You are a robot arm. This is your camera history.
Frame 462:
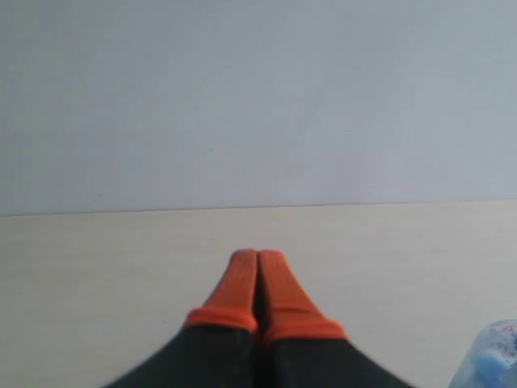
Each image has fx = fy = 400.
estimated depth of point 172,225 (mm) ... 668
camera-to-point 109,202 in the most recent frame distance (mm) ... 660
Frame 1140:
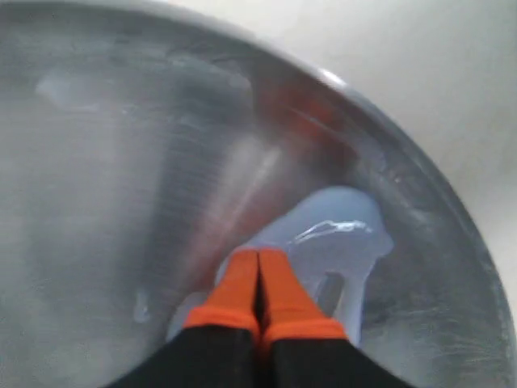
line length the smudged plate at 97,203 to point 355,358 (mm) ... 81
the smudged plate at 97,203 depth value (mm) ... 114
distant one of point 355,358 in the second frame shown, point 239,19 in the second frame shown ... point 239,19 in the second frame shown
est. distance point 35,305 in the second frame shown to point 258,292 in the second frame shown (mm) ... 66
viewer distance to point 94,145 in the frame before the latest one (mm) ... 597
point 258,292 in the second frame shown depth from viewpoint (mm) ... 100
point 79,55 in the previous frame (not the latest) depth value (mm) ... 523
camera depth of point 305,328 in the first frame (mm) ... 77
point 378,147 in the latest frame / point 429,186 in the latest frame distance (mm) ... 22
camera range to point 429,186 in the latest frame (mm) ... 126
